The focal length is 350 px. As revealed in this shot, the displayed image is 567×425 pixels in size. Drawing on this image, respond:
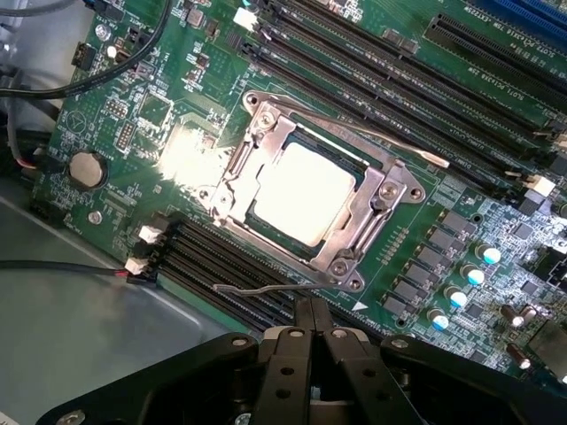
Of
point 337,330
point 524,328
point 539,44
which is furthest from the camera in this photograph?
point 524,328

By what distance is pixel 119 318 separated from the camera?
198mm

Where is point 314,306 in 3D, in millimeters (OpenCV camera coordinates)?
(13, 37, 142)

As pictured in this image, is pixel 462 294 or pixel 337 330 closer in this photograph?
pixel 337 330

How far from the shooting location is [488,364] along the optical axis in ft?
0.60

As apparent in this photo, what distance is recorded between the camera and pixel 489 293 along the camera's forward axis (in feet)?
0.57

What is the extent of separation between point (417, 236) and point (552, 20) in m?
0.11

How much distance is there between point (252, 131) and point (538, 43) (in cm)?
13.4

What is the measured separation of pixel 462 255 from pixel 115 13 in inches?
8.40

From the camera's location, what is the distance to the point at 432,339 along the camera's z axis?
18.5 centimetres

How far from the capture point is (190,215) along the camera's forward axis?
0.19 metres

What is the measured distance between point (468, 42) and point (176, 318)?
197 mm

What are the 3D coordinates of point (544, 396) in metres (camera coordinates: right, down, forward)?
(0.059, 0.040, 0.077)

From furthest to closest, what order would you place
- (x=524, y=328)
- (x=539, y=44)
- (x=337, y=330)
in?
(x=524, y=328) > (x=539, y=44) > (x=337, y=330)

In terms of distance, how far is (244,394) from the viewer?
102mm

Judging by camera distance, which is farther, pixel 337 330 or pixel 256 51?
pixel 256 51

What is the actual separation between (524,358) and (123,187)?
0.23 meters

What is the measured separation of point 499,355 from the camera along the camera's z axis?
0.594ft

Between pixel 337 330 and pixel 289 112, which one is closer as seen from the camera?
pixel 337 330

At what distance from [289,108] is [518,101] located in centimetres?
10.5

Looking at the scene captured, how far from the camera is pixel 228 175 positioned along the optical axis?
0.594ft

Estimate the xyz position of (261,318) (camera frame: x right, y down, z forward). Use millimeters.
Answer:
(-12, 57, 197)

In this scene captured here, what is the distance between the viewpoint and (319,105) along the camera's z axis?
0.17 meters
